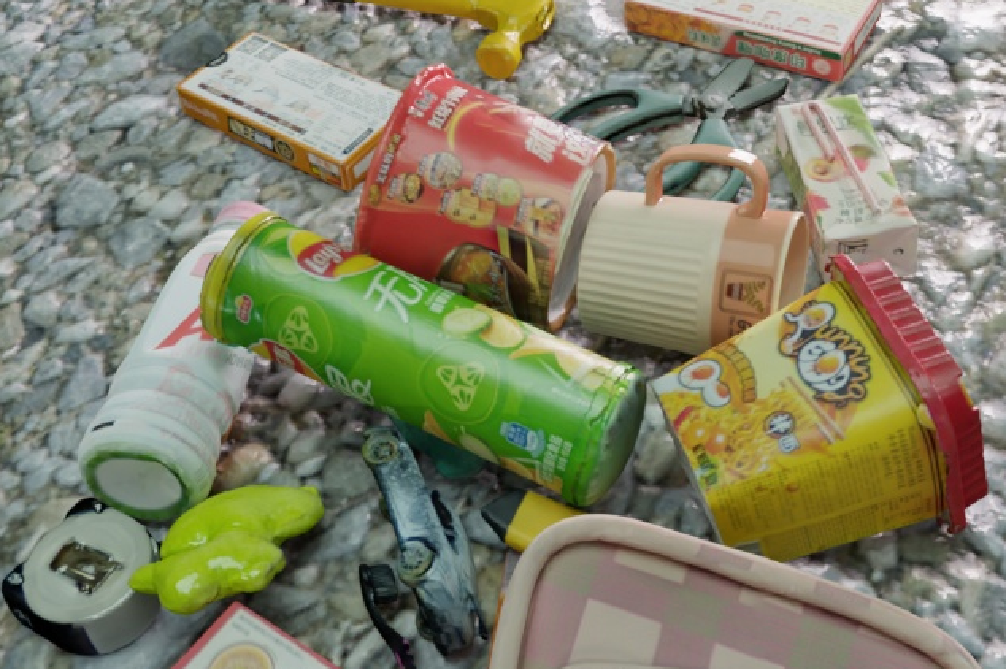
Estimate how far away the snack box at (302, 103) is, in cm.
95.8
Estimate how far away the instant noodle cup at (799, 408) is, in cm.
68.0
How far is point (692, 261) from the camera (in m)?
0.724
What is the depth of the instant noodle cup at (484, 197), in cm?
79.4
